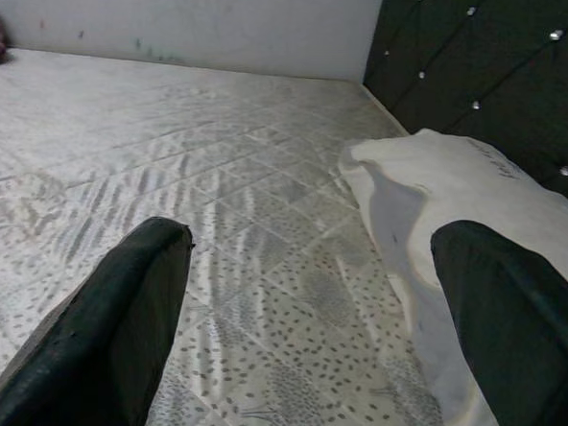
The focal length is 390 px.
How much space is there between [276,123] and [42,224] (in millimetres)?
646

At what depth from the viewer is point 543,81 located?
0.702 metres

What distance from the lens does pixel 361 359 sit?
503 millimetres

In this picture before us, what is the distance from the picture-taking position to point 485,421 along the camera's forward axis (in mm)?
385

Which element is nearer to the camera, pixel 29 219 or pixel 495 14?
pixel 29 219

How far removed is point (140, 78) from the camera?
1227mm

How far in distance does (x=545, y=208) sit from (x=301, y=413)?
0.419m

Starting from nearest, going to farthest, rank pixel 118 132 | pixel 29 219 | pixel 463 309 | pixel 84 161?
pixel 463 309 < pixel 29 219 < pixel 84 161 < pixel 118 132

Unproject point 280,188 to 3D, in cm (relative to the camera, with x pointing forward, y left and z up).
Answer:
(80.4, 0.5, 5.0)

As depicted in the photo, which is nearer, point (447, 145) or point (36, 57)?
point (447, 145)

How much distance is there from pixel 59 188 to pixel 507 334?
2.520 ft

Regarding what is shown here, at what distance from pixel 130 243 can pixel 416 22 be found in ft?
4.074

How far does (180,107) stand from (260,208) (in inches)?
19.90

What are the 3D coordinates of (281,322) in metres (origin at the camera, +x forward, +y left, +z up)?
(0.527, 0.002, -0.148)

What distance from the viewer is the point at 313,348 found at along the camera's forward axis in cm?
50.1

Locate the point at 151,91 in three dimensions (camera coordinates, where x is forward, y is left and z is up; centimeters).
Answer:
(114.0, 38.8, 35.6)

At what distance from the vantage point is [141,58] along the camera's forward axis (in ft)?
4.515

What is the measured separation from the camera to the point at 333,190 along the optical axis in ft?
2.735

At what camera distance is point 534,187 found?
1.909ft

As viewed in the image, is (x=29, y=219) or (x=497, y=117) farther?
(x=497, y=117)

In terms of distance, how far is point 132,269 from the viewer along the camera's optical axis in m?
0.071

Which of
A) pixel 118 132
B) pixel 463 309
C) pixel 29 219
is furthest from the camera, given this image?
pixel 118 132

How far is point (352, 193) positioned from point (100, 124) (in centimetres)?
61.7
